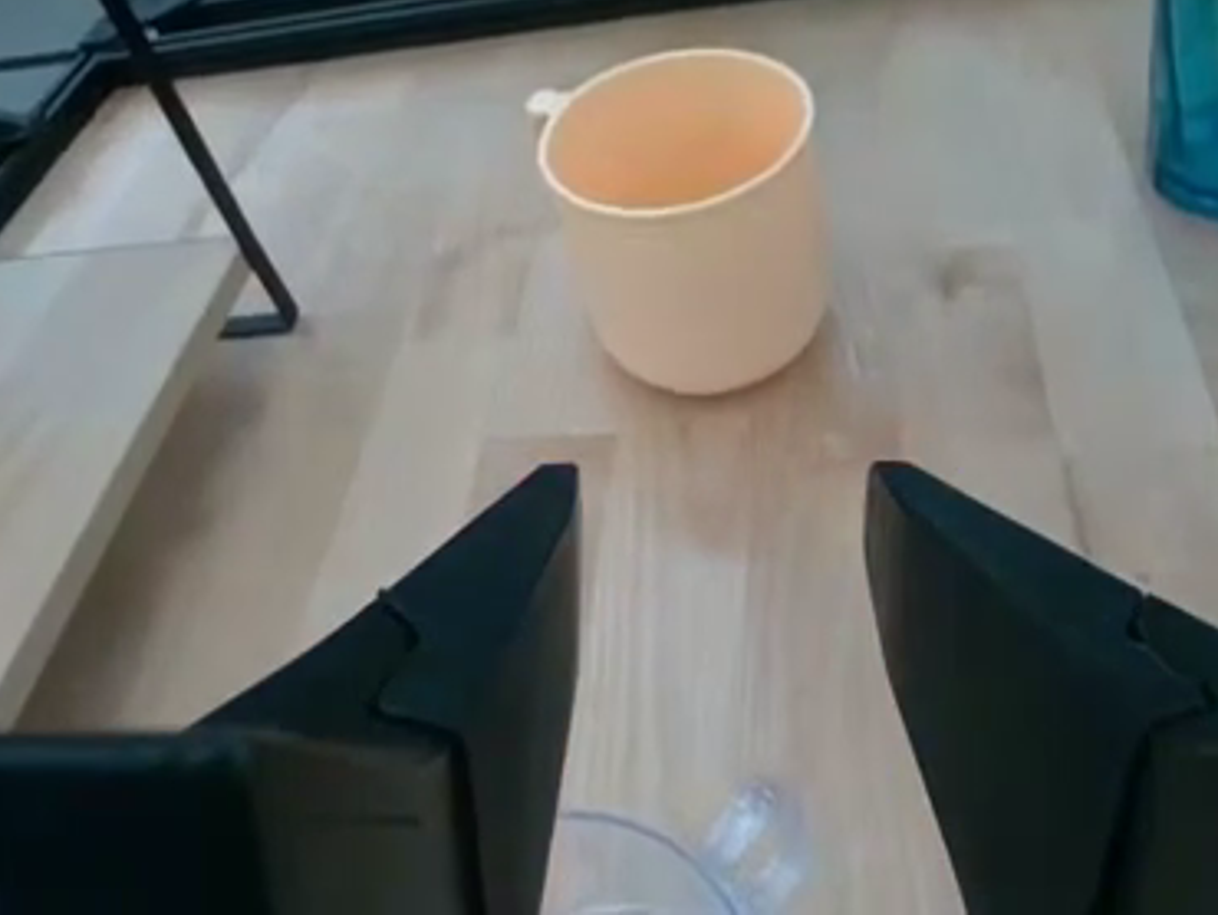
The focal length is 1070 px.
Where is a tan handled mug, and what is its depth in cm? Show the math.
Location: (676, 139)
Opposite edges: (652, 58), (756, 381)
Span in pixels = √((756 − 652)² + (381 − 58)²) = 339 px
Real span ≈ 11.2 cm
Distance from the camera = focal length × real span / span in pixels = 1070 × 11.2 / 339 = 35.4 cm
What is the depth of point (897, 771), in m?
0.26
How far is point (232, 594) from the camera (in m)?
0.35
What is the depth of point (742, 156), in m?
0.36
